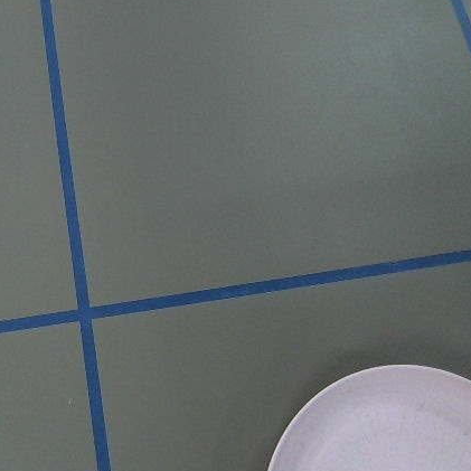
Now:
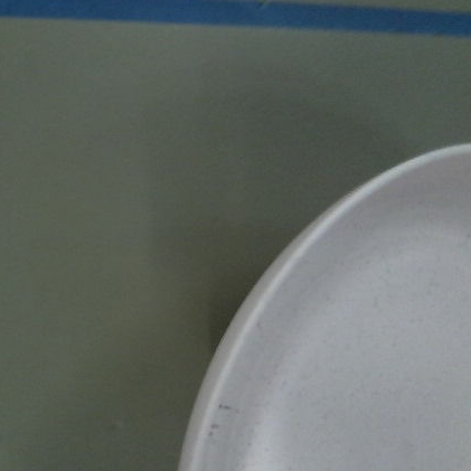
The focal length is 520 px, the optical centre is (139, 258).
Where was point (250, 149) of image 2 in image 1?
[397, 332]
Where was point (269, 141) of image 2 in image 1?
[405, 327]
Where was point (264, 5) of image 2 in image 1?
[389, 269]
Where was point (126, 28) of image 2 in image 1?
[330, 289]
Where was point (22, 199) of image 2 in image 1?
[299, 366]
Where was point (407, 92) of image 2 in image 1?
out of view
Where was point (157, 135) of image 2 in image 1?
[352, 332]
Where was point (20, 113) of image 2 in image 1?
[293, 330]
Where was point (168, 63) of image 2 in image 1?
[351, 300]
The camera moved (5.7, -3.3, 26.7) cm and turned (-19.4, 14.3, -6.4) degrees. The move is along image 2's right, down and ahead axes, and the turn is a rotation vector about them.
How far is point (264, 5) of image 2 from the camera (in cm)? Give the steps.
In image 1: (389, 269)
Lens distortion: small
Corrected for the turn = (389, 269) rotated by (19.4, -14.3, 6.4) degrees = (257, 114)
Shift in y = 114 - 5 = 109 px
Pixels from centre = 114 - 258 = -144 px
Depth = (focal length * move down - pixels from centre * move ahead) / shift = (520 * (-3.3) - (-144) * 26.7) / 109 = (-1716 - (-3844.8)) / 109 = 2128.8 / 109 = 19.5 cm
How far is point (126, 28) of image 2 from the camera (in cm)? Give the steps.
In image 1: (330, 289)
Lens distortion: small
Corrected for the turn = (330, 289) rotated by (19.4, -14.3, 6.4) degrees = (201, 126)
Shift in y = 126 - 28 = 98 px
Pixels from centre = 126 - 258 = -132 px
Depth = (focal length * move down - pixels from centre * move ahead) / shift = (520 * (-3.3) - (-132) * 26.7) / 98 = (-1716 - (-3524.4)) / 98 = 1808.4 / 98 = 18.5 cm
